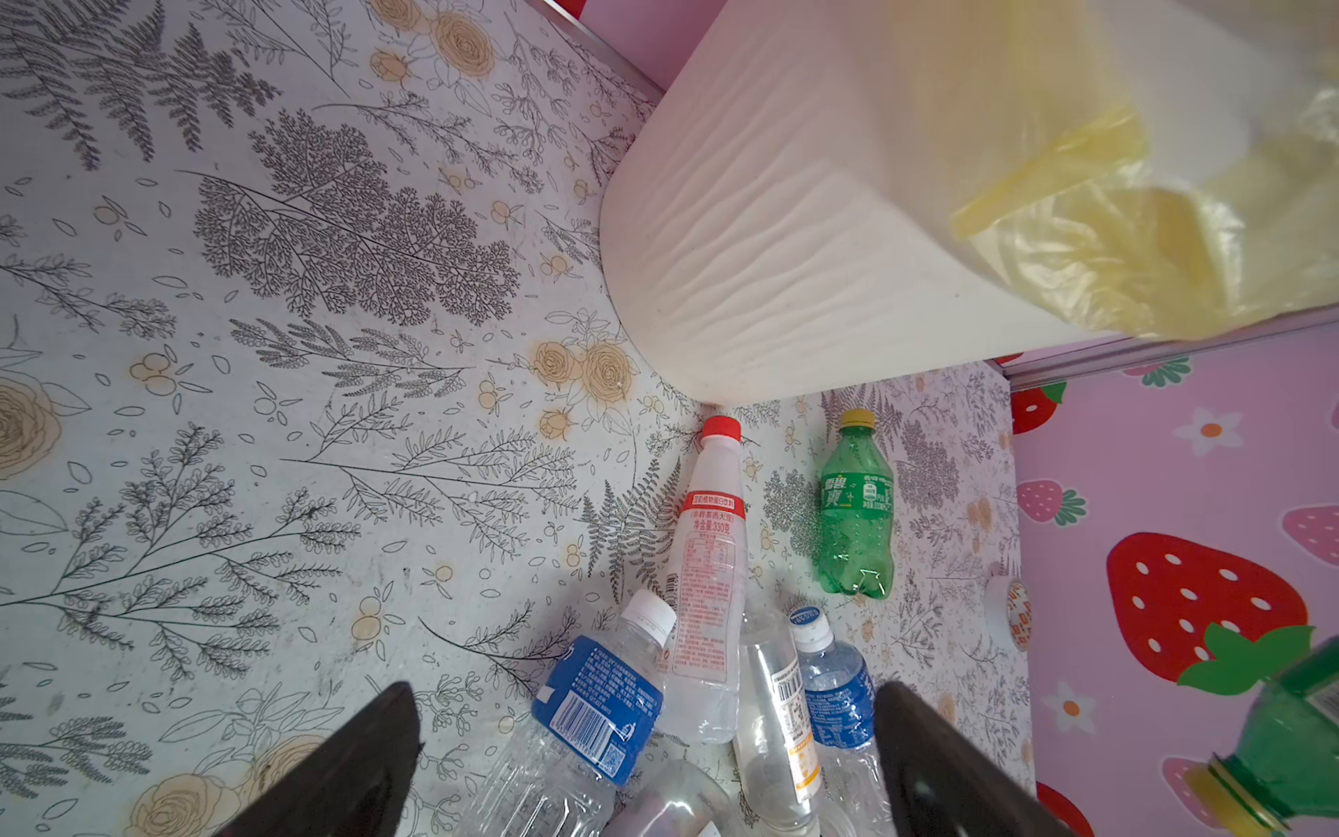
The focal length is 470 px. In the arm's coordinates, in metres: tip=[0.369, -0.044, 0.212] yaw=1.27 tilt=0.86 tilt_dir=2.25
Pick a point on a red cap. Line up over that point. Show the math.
Red cap: pixel (722, 425)
Spot straight below the gripper: (444, 612)
Gap right in the picture ≈ 0.185 m
Gap up in the picture ≈ 0.117 m
Picture right, in the arm's axes = (cos(yaw), sin(yaw)) = (cos(1.27), sin(1.27)) = (0.296, 0.955)
Picture up, in the arm's axes = (-sin(yaw), cos(yaw)) = (-0.955, 0.296)
Move = gap right * picture right + gap up * picture up = 0.185 * (0.296, 0.955) + 0.117 * (-0.955, 0.296) = (-0.057, 0.211) m
Goal = tip + move = (0.369, -0.044) + (-0.057, 0.211) = (0.312, 0.167) m
Length of the move = sqrt((-0.057)^2 + 0.211^2) = 0.219 m
Lined up before the move (within 0.02 m)? 0.219 >= 0.02, so no
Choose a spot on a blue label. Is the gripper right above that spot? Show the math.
Blue label: pixel (597, 704)
Spot straight below the gripper: (444, 612)
Gap right in the picture ≈ 0.069 m
Gap up in the picture ≈ -0.044 m
Picture right, in the arm's axes = (cos(yaw), sin(yaw)) = (cos(1.27), sin(1.27)) = (0.296, 0.955)
Picture up, in the arm's axes = (-sin(yaw), cos(yaw)) = (-0.955, 0.296)
Move = gap right * picture right + gap up * picture up = 0.069 * (0.296, 0.955) + (-0.044) * (-0.955, 0.296) = (0.062, 0.053) m
Goal = tip + move = (0.369, -0.044) + (0.062, 0.053) = (0.431, 0.009) m
Length of the move = sqrt(0.062^2 + 0.053^2) = 0.082 m
Lined up (within 0.02 m)? 0.082 >= 0.02, so no
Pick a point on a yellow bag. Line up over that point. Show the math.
Yellow bag: pixel (1146, 251)
Spot straight below the gripper: (444, 612)
Gap right in the picture ≈ 0.149 m
Gap up in the picture ≈ 0.114 m
Picture right, in the arm's axes = (cos(yaw), sin(yaw)) = (cos(1.27), sin(1.27)) = (0.296, 0.955)
Picture up, in the arm's axes = (-sin(yaw), cos(yaw)) = (-0.955, 0.296)
Move = gap right * picture right + gap up * picture up = 0.149 * (0.296, 0.955) + 0.114 * (-0.955, 0.296) = (-0.065, 0.176) m
Goal = tip + move = (0.369, -0.044) + (-0.065, 0.176) = (0.304, 0.132) m
Length of the move = sqrt((-0.065)^2 + 0.176^2) = 0.188 m
Lined up before the move (within 0.02 m)? 0.188 >= 0.02, so no
